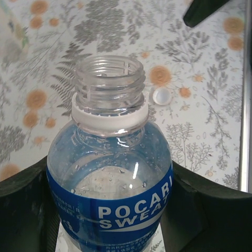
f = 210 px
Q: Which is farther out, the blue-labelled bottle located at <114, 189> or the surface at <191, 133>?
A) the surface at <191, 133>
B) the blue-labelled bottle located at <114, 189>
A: A
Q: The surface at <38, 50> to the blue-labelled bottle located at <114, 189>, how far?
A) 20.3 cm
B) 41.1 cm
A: B
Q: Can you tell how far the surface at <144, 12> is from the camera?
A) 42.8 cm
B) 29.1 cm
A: A
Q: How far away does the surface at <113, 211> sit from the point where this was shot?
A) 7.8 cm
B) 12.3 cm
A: A
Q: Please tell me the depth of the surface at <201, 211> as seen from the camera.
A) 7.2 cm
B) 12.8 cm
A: A
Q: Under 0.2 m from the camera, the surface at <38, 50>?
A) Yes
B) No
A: B
